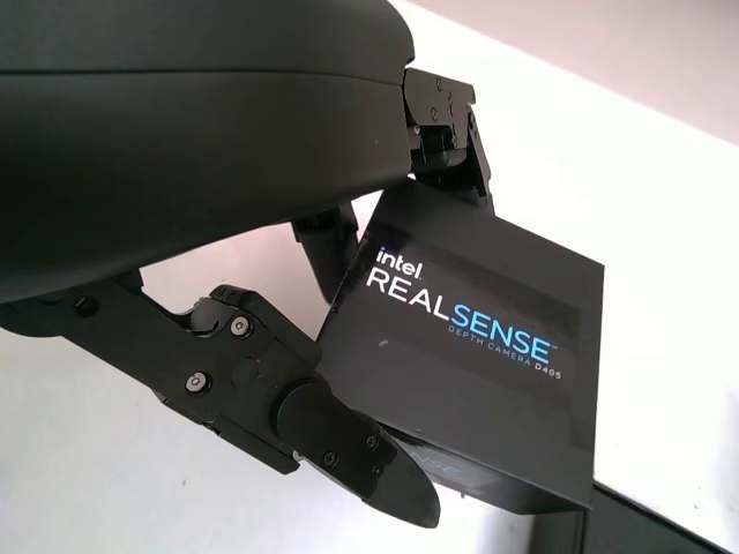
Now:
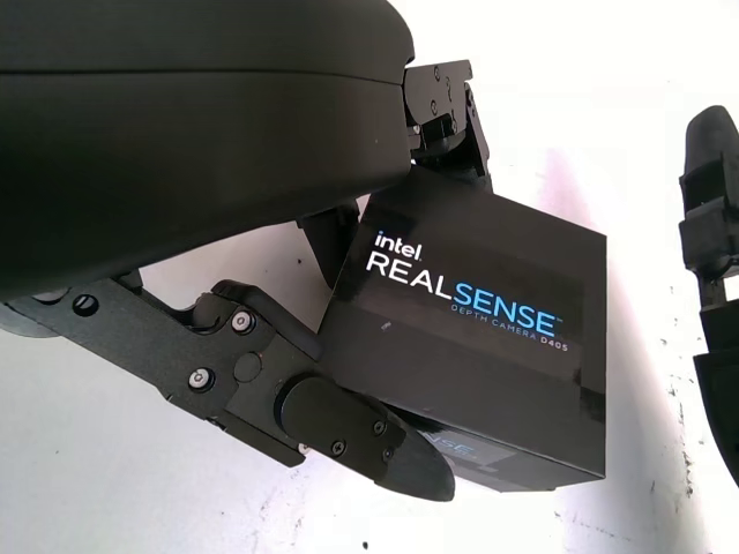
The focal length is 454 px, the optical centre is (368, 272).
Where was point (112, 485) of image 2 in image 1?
out of view
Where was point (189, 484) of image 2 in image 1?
out of view
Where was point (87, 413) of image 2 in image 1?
out of view
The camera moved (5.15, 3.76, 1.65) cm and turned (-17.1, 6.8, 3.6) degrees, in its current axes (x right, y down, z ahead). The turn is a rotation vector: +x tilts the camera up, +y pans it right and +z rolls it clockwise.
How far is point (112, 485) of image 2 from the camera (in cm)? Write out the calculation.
Match in image 1: out of view, so can't triangulate
Depth by eye ≈ 15.5 cm
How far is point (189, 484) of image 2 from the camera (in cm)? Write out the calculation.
Match in image 1: out of view, so can't triangulate
Depth by eye ≈ 16.1 cm
